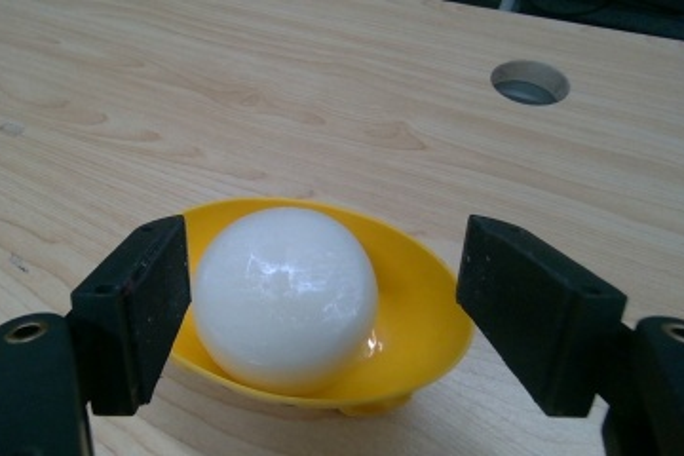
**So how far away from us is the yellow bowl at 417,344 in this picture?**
148 millimetres

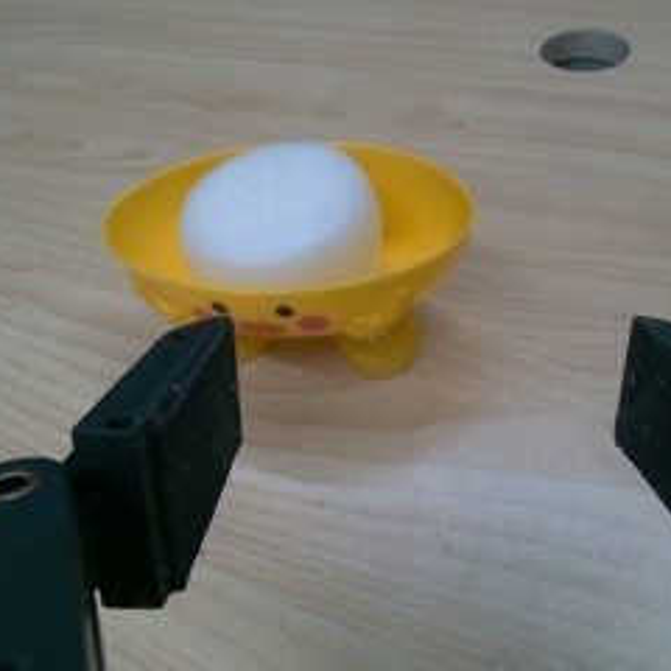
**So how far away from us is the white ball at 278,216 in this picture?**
185 millimetres

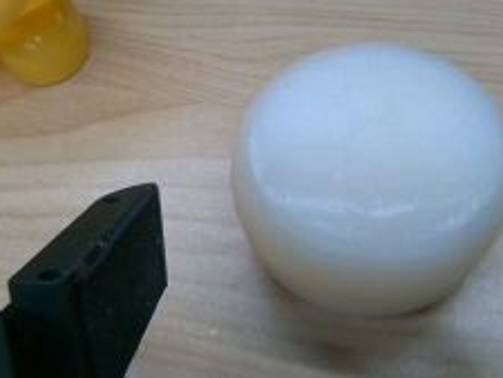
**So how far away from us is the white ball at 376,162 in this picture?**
105 millimetres

